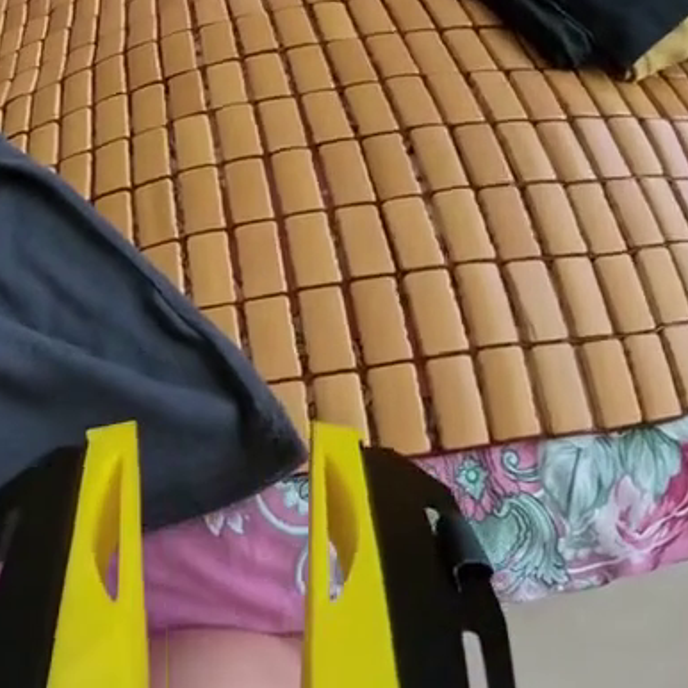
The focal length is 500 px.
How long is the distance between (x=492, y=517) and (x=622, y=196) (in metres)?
0.177

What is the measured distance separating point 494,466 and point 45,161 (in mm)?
296

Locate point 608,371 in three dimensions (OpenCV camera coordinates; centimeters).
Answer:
(12.0, 0.9, 21.5)

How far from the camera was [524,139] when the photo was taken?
25.5 cm

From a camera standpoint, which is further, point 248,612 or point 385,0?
point 385,0

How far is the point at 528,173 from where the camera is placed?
247 millimetres

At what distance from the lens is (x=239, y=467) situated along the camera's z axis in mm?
191

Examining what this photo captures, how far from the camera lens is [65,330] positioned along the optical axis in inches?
8.13

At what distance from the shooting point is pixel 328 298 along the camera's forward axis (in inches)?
8.82

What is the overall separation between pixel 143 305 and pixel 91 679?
0.593 ft

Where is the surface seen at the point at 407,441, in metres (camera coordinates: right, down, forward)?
(0.027, 0.039, 0.203)

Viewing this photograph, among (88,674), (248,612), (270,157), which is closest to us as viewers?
(88,674)

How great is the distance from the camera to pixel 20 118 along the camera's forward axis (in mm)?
274

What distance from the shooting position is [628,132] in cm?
26.0

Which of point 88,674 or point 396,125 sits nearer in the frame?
point 88,674

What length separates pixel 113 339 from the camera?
206 millimetres

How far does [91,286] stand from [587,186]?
252 millimetres

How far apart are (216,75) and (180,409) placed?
0.666ft

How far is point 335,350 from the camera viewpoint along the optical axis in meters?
0.216

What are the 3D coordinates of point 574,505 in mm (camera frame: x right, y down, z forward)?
(103, 65, 203)

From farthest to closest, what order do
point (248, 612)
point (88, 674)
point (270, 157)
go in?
point (270, 157), point (248, 612), point (88, 674)

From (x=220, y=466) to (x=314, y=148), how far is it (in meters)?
0.167

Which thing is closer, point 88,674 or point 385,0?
point 88,674
